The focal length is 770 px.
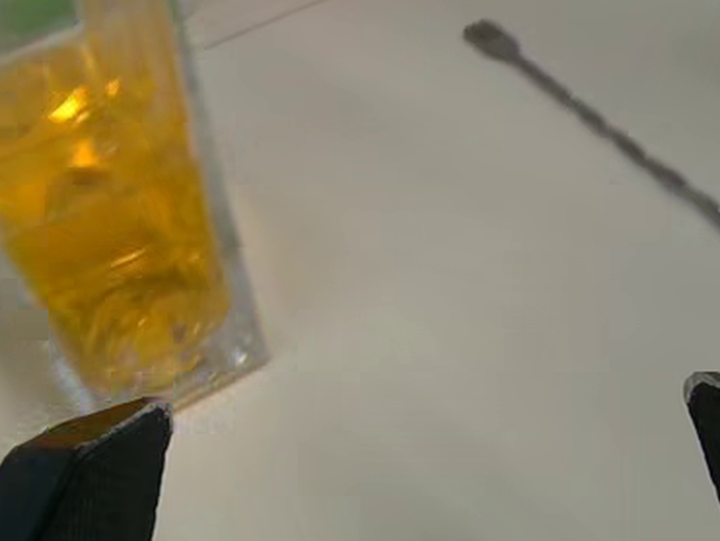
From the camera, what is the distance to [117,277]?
0.575 feet

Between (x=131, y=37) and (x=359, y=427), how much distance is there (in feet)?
0.348

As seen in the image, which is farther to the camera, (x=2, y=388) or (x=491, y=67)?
(x=491, y=67)

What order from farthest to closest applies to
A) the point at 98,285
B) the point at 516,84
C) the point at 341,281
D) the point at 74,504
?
1. the point at 516,84
2. the point at 341,281
3. the point at 98,285
4. the point at 74,504

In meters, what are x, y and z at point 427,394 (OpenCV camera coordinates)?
(0.018, 0.033, 0.203)

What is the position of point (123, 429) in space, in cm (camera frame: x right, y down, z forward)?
(-2.6, 1.8, 8.4)

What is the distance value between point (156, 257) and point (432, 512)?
87 millimetres

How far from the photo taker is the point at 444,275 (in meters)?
0.236

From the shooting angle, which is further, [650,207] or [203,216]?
[650,207]

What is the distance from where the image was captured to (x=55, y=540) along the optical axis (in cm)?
6.4

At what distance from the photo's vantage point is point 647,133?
280 mm

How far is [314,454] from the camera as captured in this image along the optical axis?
0.633 feet

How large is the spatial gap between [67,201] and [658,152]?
0.654 ft

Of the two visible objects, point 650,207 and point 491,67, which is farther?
point 491,67

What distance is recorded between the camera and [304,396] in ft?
0.681

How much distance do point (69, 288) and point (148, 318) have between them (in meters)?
0.023

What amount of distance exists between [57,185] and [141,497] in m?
0.088

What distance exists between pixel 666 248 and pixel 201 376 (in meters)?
0.143

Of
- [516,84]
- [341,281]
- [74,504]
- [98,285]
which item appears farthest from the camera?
[516,84]

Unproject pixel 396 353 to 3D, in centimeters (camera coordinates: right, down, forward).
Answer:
(1.0, 2.3, 21.5)

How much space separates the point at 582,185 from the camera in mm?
260

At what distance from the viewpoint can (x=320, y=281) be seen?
9.42 inches

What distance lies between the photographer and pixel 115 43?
0.152m
